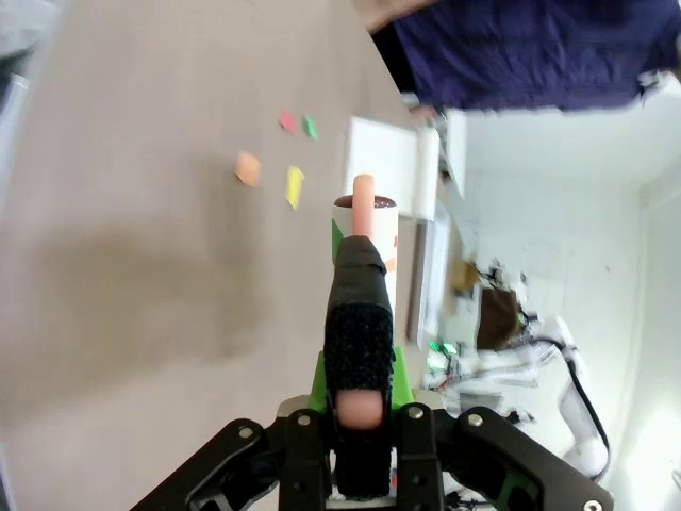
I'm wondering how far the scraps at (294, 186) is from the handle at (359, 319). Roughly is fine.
24 cm.

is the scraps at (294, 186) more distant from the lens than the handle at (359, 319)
Yes.

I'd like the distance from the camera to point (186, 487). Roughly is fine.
8 cm.

